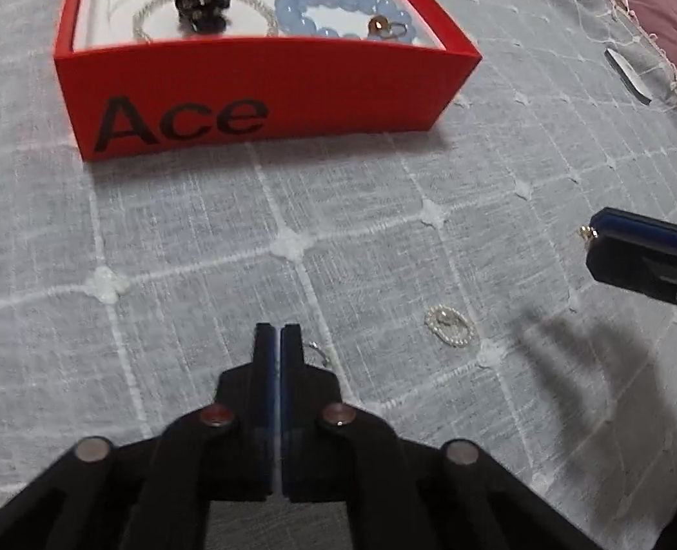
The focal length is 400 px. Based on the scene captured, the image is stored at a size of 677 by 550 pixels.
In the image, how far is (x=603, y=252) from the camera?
11.5cm

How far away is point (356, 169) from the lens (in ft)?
0.587

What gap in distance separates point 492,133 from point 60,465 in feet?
0.851

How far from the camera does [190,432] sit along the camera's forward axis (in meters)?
0.074

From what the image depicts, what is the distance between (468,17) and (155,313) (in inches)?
13.74

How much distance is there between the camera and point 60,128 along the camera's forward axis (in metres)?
0.135

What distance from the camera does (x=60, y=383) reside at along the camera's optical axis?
10.6cm

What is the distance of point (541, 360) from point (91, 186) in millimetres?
217

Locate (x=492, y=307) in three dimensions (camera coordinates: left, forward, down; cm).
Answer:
(-7.3, 17.6, 1.6)

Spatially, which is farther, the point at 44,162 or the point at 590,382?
the point at 590,382

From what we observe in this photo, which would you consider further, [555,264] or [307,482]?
[555,264]

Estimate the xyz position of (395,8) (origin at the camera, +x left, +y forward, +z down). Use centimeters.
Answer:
(-3.6, 17.6, -14.0)

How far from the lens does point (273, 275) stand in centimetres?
14.7

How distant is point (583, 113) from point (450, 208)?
0.232m

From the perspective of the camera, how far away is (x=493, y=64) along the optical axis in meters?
0.268

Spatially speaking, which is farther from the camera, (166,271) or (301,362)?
(166,271)

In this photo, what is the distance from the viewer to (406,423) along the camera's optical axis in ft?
0.469

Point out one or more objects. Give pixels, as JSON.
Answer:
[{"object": "small silver ring", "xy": [320, 351]}]
